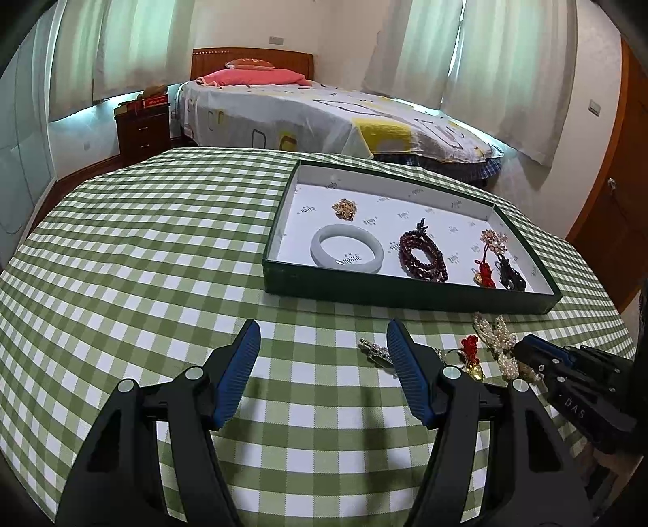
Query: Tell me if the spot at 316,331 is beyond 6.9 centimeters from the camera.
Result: Yes
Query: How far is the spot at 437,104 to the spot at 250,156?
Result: About 175.5 centimeters
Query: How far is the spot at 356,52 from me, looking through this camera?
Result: About 177.7 centimeters
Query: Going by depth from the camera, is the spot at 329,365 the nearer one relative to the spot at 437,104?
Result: Yes
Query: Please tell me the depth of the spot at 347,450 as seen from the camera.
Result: About 11.2 centimeters
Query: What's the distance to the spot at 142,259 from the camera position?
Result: About 19.2 centimeters
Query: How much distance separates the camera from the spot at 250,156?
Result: About 39.4 centimeters
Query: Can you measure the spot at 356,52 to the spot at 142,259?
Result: About 262.0 centimeters
